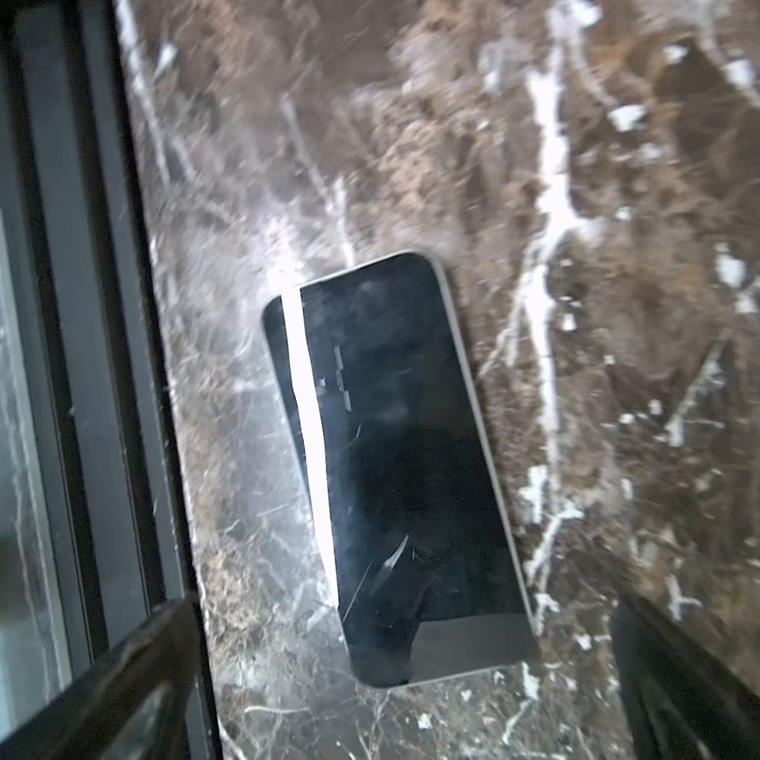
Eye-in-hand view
Question: What lateral offset separates the bare dark phone seen at (401,461) from the gripper's fingertips? Tell me briefly.
Answer: Best guess: 1 mm to the right.

Question: Robot, how far forward along the approach axis is the bare dark phone seen at (401,461) from your fingertips? Tell me briefly.
Answer: 70 mm forward.

